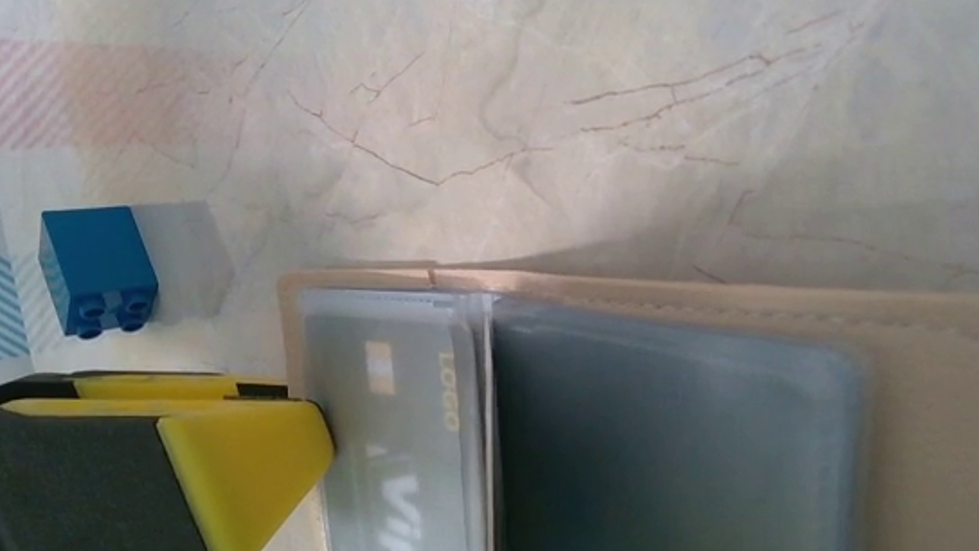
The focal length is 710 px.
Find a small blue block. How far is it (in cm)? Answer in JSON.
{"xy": [90, 254], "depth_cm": 26.7}
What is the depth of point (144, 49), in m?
0.239
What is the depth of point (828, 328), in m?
0.084
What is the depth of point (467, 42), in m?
0.121
